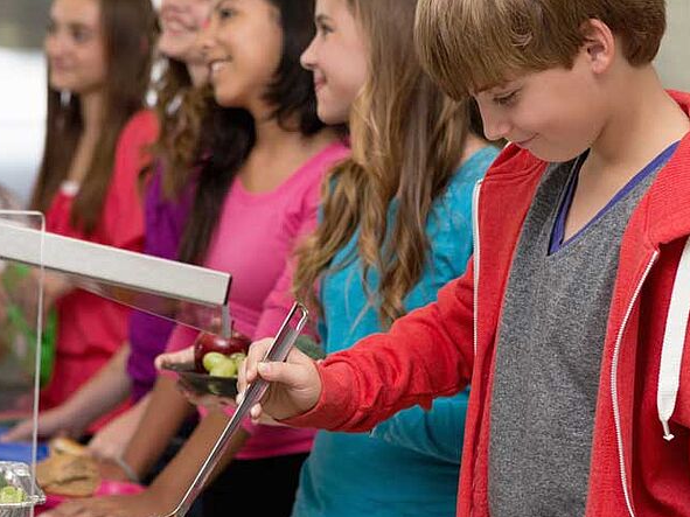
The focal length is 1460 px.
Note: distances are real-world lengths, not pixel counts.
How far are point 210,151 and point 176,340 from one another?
520 millimetres

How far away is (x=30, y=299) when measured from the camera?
2383 mm

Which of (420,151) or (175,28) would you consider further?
(175,28)

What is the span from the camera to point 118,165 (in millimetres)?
3429

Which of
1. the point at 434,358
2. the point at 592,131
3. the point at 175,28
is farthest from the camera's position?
the point at 175,28

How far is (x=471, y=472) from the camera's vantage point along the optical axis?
1568 millimetres

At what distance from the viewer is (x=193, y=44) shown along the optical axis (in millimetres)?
3114

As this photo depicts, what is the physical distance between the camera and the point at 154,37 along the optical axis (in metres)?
3.76

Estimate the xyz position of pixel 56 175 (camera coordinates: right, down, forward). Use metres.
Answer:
(-0.75, -0.21, 3.74)

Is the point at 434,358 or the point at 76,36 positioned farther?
the point at 76,36

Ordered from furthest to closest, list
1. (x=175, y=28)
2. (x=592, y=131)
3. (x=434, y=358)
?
(x=175, y=28) > (x=434, y=358) > (x=592, y=131)

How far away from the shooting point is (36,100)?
5.60 m

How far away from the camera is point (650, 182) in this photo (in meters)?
1.40

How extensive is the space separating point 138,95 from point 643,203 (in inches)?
98.4

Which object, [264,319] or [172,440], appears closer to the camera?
[264,319]

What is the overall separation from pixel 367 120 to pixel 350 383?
0.53 m

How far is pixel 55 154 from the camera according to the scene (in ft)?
12.3

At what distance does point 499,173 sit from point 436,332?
0.20m

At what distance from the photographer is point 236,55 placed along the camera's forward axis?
2.53 metres

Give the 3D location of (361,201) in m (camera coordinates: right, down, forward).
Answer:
(0.02, -0.08, 2.03)

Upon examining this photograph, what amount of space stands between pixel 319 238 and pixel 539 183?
0.58 m

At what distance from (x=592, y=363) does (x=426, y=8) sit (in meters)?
0.38

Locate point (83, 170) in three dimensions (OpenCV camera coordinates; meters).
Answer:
(-0.66, -0.22, 3.65)
